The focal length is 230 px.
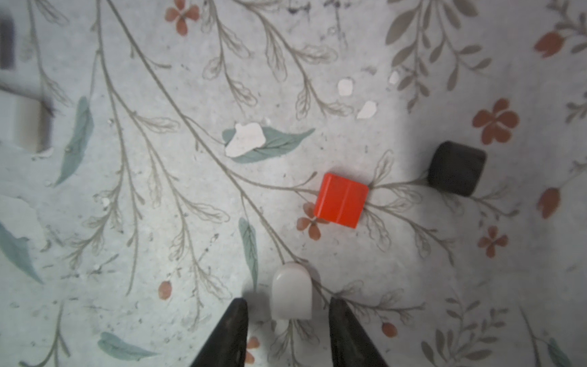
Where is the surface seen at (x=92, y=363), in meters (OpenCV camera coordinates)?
(-0.090, 0.075, 0.099)

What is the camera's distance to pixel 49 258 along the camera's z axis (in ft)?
0.302

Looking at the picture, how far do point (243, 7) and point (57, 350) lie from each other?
0.156 m

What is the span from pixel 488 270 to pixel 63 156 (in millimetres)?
179

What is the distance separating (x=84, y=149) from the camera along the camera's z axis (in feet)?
0.284

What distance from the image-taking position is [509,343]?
4.10 inches

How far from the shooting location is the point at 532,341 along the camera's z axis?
0.343 ft

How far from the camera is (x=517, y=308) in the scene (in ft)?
0.335

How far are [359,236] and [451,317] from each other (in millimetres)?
55

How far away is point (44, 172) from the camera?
0.286ft

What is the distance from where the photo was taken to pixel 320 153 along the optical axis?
9.0cm

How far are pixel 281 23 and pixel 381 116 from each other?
0.049 metres

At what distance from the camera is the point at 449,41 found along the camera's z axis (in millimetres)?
86

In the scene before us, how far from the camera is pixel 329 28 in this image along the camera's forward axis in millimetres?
84

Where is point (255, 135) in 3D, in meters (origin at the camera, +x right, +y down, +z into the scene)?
(-0.015, -0.017, 0.088)

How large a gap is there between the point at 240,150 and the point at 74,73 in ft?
0.219

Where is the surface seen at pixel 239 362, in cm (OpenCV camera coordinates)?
(-2.0, 6.2, 8.4)

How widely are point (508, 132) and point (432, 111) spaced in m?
0.032
